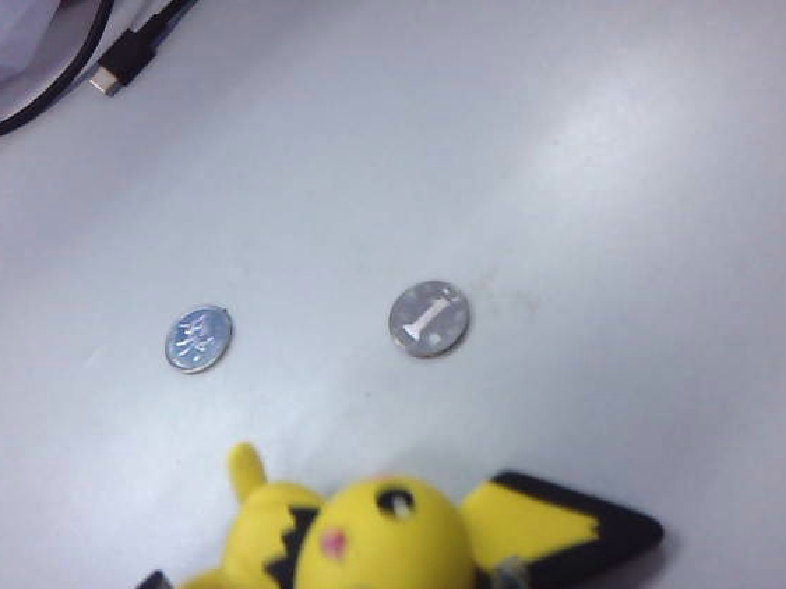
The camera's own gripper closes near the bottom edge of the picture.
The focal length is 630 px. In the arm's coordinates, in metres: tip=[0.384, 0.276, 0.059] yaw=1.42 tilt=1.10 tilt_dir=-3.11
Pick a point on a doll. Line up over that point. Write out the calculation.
Doll: pixel (370, 574)
Going straight down, the gripper lands at: (336, 581)
Gap right in the image ≈ 0.006 m
Gap up in the image ≈ 0.001 m
Image right, in the arm's axes = (cos(yaw), sin(yaw)) = (cos(1.42), sin(1.42)) = (0.150, 0.989)
Image up, in the arm's axes = (-sin(yaw), cos(yaw)) = (-0.989, 0.150)
Move = gap right · image right + gap up · image up = 0.006 · (0.150, 0.989) + 0.001 · (-0.989, 0.150) = (0.000, 0.006) m
Target = tip + move = (0.384, 0.276) + (0.000, 0.006) = (0.384, 0.282) m
Length of the move = √(0.000² + 0.006²) = 0.006 m
Already lined up (within 0.02 m)? 0.006 < 0.02, so yes
